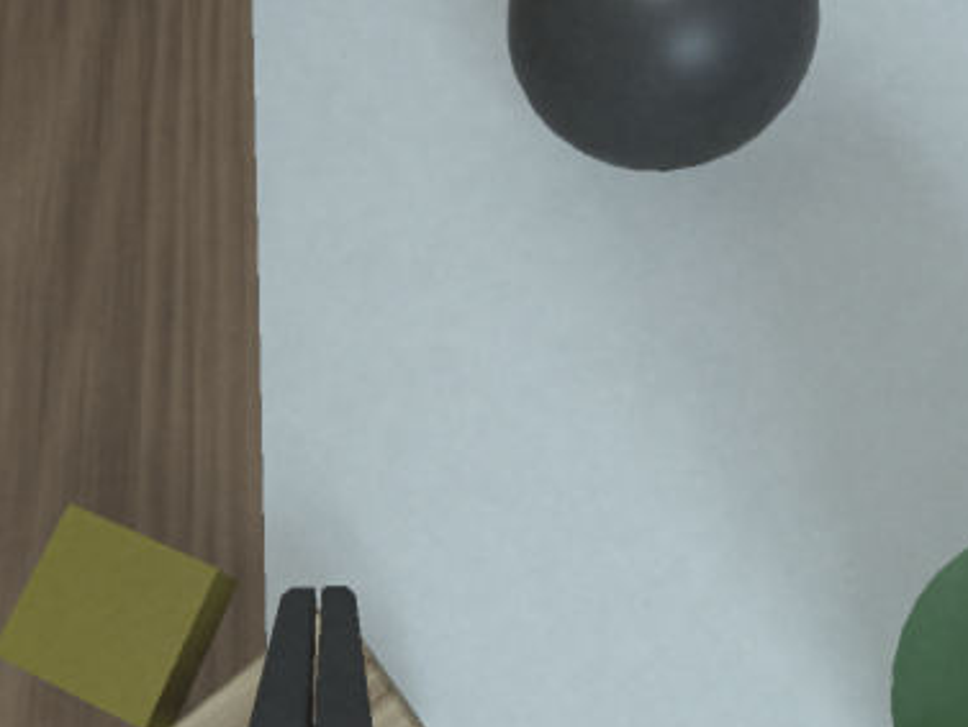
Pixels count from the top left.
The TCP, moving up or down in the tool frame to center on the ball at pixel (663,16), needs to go 5.2 centimetres up.
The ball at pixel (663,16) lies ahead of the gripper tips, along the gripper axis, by 9.6 centimetres.
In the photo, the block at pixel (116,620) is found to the left of the gripper.
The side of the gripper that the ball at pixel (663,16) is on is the right.
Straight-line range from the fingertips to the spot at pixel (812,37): 15.2 centimetres.
